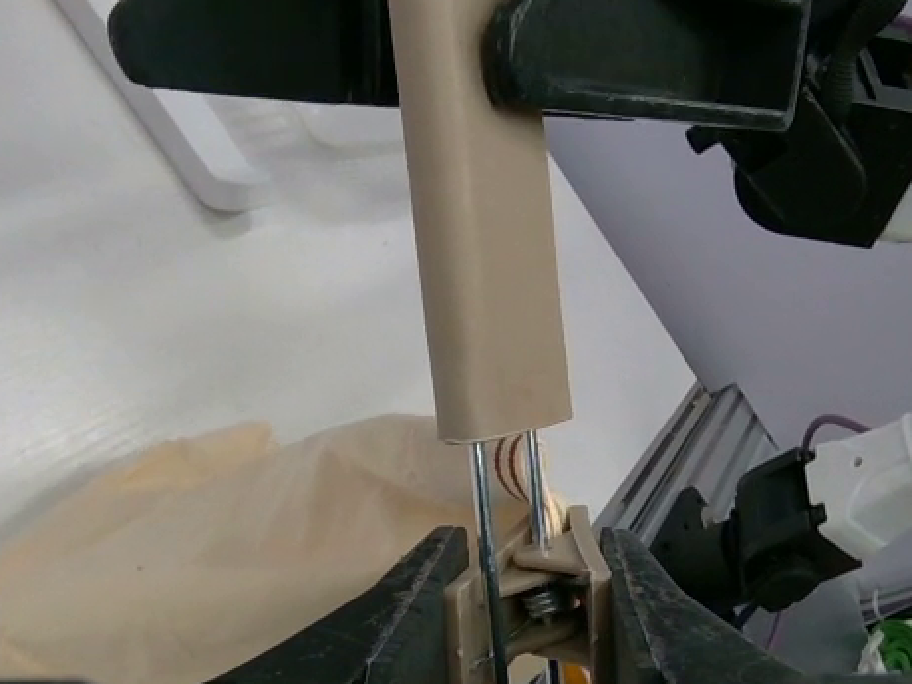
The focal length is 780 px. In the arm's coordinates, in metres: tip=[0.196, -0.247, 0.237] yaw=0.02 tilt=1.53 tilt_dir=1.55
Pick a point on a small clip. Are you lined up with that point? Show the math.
Small clip: at (529, 613)
Where the gripper would land if lowered vertically: (533, 539)
Offset right in the picture ≈ -0.006 m
Offset up in the picture ≈ -0.020 m
Picture right, in the arm's axes = (cos(yaw), sin(yaw)) = (cos(0.02), sin(0.02)) = (1.000, 0.020)
Picture up, in the arm's axes = (-sin(yaw), cos(yaw)) = (-0.020, 1.000)
Move = offset right × picture right + offset up × picture up = -0.006 × (1.000, 0.020) + (-0.020) × (-0.020, 1.000) = (-0.006, -0.020) m
Target = tip + move = (0.196, -0.247) + (-0.006, -0.020) = (0.190, -0.267) m
Distance to move = √((-0.006)² + (-0.020)²) = 0.021 m
Lined up (within 0.02 m)? 0.021 ≥ 0.02, so no
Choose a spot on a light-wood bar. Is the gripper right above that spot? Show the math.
Light-wood bar: at (489, 225)
Where the gripper would land if lowered vertically: (533, 539)
Offset right in the picture ≈ -0.044 m
Offset up in the picture ≈ 0.022 m
Picture right, in the arm's axes = (cos(yaw), sin(yaw)) = (cos(0.02), sin(0.02)) = (1.000, 0.020)
Picture up, in the arm's axes = (-sin(yaw), cos(yaw)) = (-0.020, 1.000)
Move = offset right × picture right + offset up × picture up = -0.044 × (1.000, 0.020) + 0.022 × (-0.020, 1.000) = (-0.044, 0.021) m
Target = tip + move = (0.196, -0.247) + (-0.044, 0.021) = (0.152, -0.226) m
Distance to move = √((-0.044)² + 0.021²) = 0.049 m
Lined up (within 0.02 m)? 0.049 ≥ 0.02, so no
